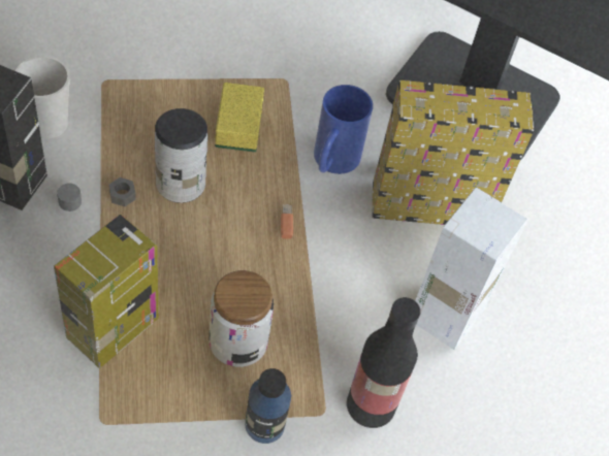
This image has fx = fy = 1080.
How far into the scene is the jar at (241, 318), counting from the camera? No need to be exact. Don't use digits.

one hundred twenty centimetres

Tell me the distance from the camera to the mug at (339, 135). No need to be exact. Don't use digits.

one hundred forty-one centimetres

Give the depth of the bottle at (267, 406) relative to the camera. No need to be exact. Don't use digits.

one hundred seventeen centimetres

